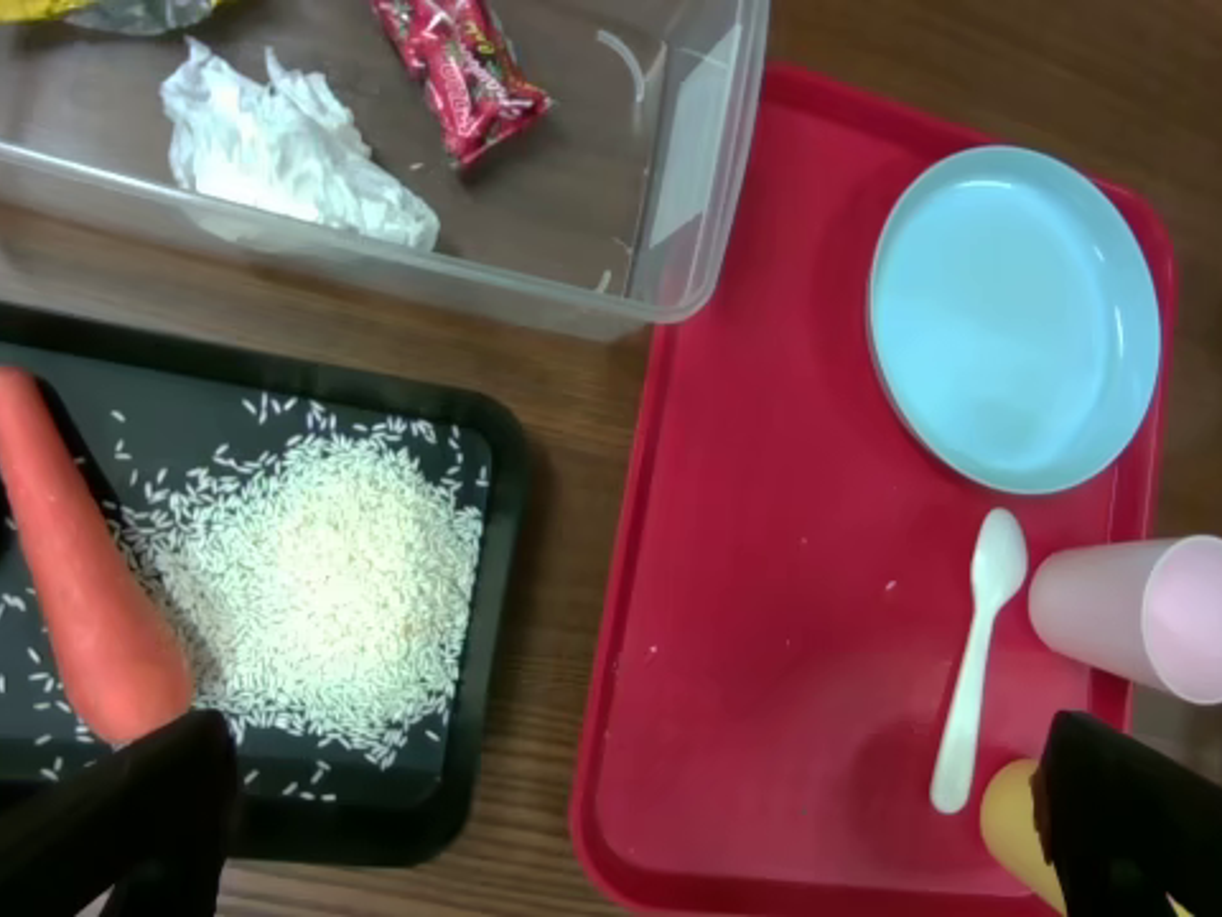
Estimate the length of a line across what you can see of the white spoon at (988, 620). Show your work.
Physical span ≈ 15.7 cm
Opposite edges: (954, 812), (1008, 512)
Span in pixels = sqrt((1008 - 954)^2 + (812 - 512)^2) = 305 px
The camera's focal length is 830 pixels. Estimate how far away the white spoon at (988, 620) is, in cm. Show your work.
Distance = focal length * physical span / span in pixels = 830 * 15.7 / 305 = 42.7 cm
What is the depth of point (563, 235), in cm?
38.8
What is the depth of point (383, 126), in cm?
36.6
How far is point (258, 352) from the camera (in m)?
0.328
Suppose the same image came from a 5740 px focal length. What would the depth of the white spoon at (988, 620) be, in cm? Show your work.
Distance = focal length * physical span / span in pixels = 5740 * 15.7 / 305 = 295.5 cm
